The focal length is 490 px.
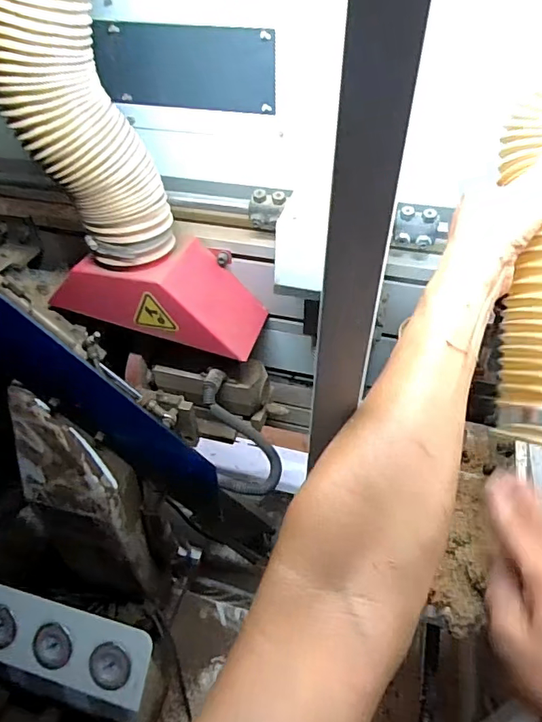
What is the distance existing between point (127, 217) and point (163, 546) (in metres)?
0.516

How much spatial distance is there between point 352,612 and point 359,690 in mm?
32

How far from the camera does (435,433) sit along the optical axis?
0.970 ft

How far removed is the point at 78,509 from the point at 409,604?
0.521 metres

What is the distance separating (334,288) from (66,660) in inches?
27.43

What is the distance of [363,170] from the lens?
21.8 cm

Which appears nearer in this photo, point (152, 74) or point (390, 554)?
point (390, 554)

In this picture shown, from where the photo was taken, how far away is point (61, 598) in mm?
840

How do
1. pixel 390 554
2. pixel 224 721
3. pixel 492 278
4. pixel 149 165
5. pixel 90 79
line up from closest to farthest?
pixel 224 721 → pixel 390 554 → pixel 492 278 → pixel 90 79 → pixel 149 165

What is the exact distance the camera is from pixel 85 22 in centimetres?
48.4

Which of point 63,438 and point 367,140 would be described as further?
point 63,438

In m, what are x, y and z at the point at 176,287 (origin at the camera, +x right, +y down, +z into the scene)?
(-0.118, -0.091, 0.613)

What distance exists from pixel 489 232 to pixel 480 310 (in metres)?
0.062

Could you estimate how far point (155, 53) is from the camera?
63.8cm

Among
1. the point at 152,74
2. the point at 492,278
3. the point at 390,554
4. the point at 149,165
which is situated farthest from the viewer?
the point at 152,74

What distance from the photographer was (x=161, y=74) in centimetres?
65.9

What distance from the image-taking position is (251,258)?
2.295ft

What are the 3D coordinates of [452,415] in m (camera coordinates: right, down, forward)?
(0.112, 0.034, 0.306)

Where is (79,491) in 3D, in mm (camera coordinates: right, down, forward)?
(-249, 170, 642)

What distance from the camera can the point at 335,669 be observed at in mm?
223

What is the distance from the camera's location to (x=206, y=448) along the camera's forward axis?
42.16 inches

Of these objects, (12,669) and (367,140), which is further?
(12,669)

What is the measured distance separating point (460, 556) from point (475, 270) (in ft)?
1.028
